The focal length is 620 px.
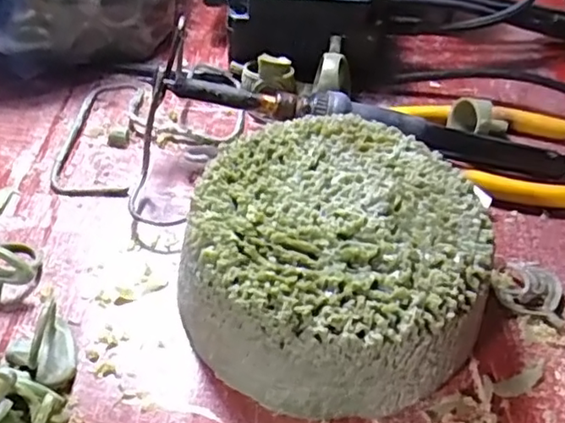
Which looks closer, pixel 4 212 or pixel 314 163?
pixel 314 163

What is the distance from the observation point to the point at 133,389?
7.98 inches

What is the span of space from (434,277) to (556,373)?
70mm

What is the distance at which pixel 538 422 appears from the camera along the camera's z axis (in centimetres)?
20.5

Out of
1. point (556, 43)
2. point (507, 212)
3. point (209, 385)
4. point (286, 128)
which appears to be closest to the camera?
point (209, 385)

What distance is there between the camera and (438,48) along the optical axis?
35.8cm

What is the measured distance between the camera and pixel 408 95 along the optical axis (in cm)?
32.6

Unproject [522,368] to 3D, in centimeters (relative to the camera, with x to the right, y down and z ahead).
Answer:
(8.4, 5.5, 21.7)

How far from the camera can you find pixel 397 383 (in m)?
0.192

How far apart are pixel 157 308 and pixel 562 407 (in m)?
0.144

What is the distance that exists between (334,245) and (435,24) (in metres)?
0.186

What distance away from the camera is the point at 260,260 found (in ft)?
0.620

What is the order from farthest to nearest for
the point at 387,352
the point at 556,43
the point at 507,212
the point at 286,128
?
the point at 556,43
the point at 507,212
the point at 286,128
the point at 387,352

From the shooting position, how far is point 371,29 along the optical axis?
0.306 metres

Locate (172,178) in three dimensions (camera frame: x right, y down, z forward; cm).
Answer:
(-4.8, -1.4, 26.8)

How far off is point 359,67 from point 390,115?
0.061 m

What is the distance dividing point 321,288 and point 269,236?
24 mm

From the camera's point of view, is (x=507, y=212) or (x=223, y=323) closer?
(x=223, y=323)

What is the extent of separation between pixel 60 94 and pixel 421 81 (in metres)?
0.185

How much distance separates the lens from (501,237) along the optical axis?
0.262 metres

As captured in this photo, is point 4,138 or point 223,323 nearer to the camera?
point 223,323

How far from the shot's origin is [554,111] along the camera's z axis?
33.2cm

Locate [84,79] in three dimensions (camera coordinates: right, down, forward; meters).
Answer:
(-0.102, -0.068, 0.316)
